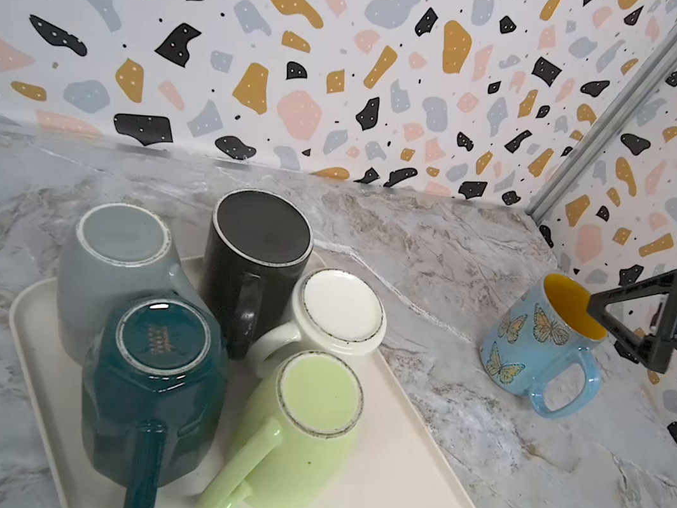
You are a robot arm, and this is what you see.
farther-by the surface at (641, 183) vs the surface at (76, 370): 335 millimetres
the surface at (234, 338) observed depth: 314 millimetres
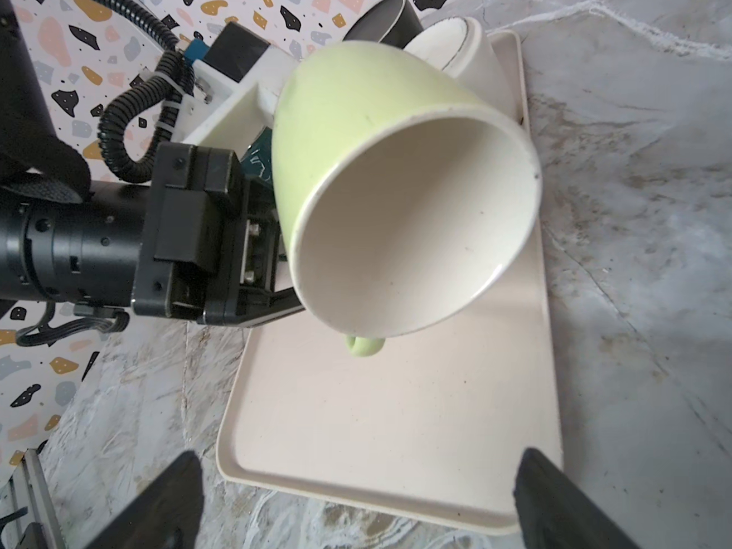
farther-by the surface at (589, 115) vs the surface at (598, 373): 72 millimetres
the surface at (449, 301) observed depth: 140 millimetres
